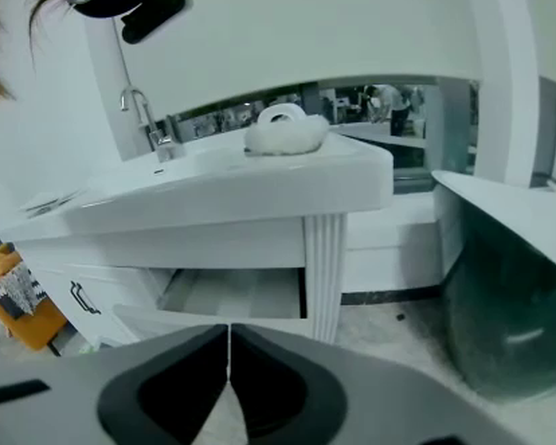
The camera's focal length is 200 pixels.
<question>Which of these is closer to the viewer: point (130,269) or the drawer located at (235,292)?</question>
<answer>point (130,269)</answer>
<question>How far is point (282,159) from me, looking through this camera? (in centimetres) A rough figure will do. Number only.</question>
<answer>34</answer>
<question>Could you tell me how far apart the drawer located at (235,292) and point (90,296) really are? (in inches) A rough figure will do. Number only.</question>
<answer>16</answer>
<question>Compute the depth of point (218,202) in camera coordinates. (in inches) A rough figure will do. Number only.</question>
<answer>7</answer>
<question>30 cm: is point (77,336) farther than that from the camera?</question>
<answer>yes</answer>
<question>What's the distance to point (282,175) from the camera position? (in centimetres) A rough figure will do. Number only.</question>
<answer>17</answer>
